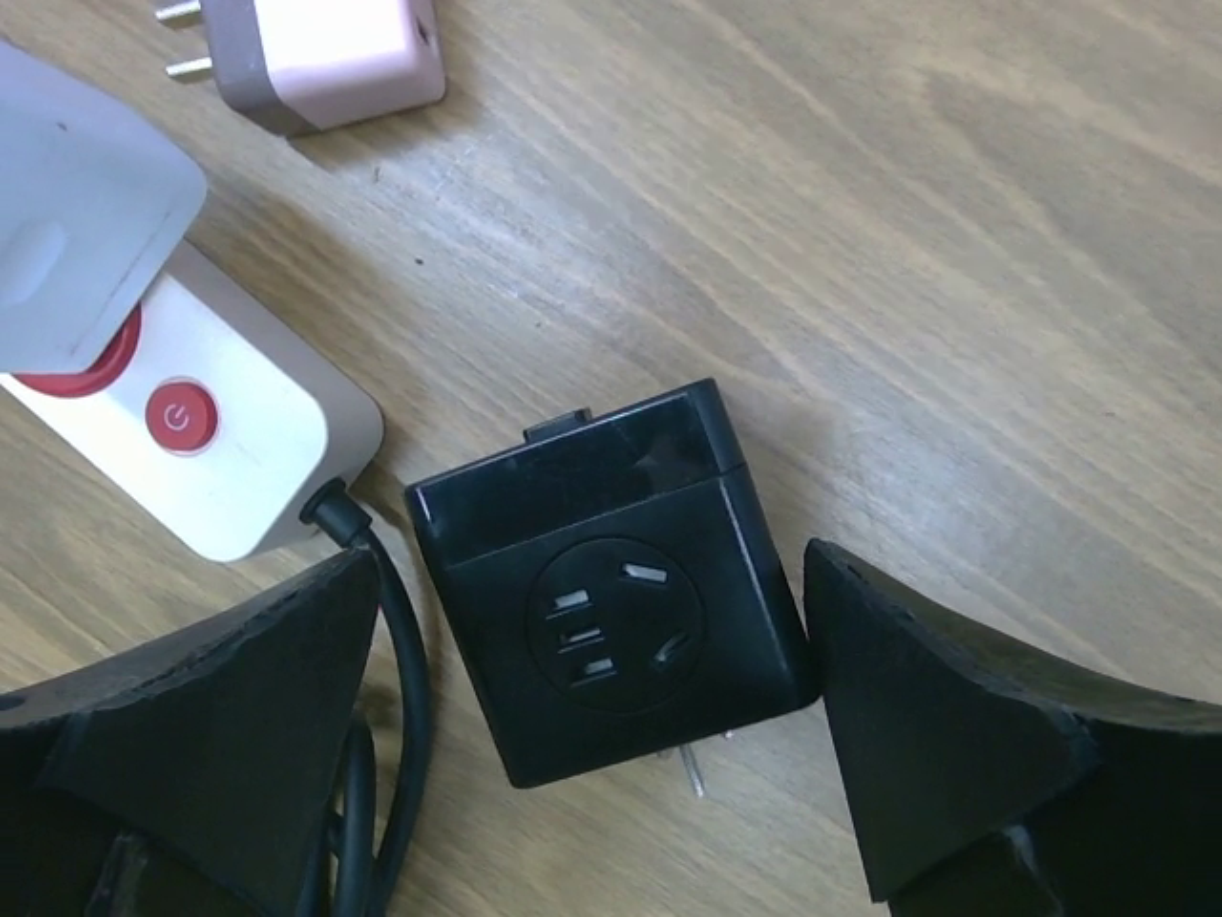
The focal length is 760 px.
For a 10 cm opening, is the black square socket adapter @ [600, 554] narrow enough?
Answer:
Yes.
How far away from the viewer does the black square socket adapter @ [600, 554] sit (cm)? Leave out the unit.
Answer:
12.8
